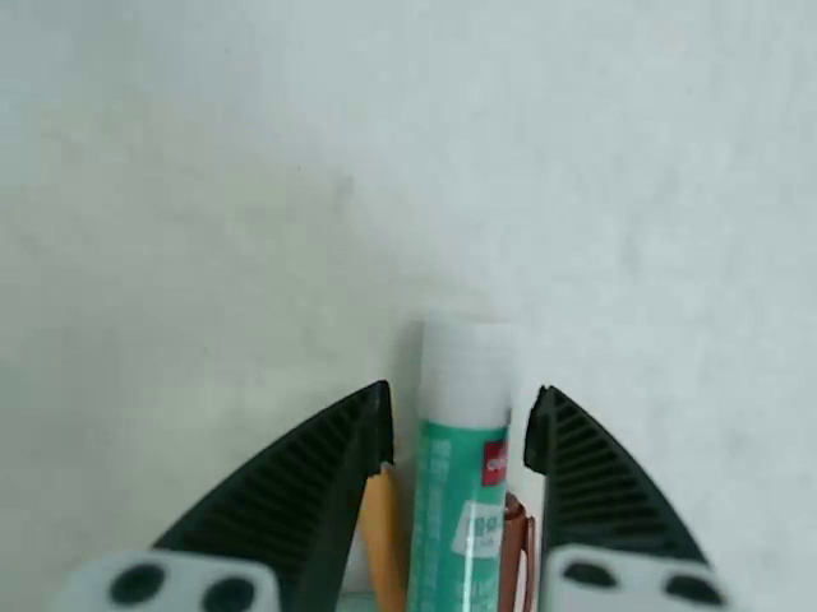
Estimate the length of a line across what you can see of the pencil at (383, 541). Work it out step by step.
Physical span ≈ 1.1 cm
Edge pixels: (364, 544), (405, 538)
Span in pixels = √((405 - 364)² + (544 - 538)²) = 41 px
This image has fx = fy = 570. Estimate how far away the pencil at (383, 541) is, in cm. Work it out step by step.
Distance = focal length · physical span / span in pixels = 570 · 1.1 / 41 = 15.3 cm
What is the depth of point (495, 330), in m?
0.131
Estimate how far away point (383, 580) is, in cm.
14.7
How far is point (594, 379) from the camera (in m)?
0.158
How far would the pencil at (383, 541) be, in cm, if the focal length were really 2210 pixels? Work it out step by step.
Distance = focal length · physical span / span in pixels = 2210 · 1.1 / 41 = 59.3 cm
